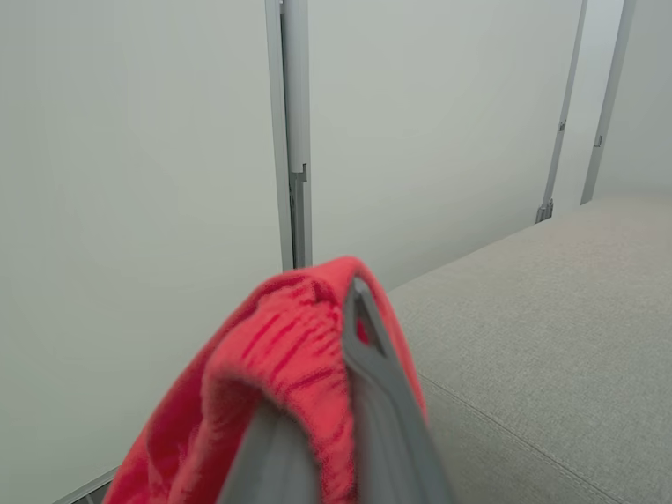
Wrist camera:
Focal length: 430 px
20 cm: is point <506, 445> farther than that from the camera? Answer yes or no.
yes
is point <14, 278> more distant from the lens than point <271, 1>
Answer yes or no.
no
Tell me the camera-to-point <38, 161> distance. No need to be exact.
The depth is 51 cm.
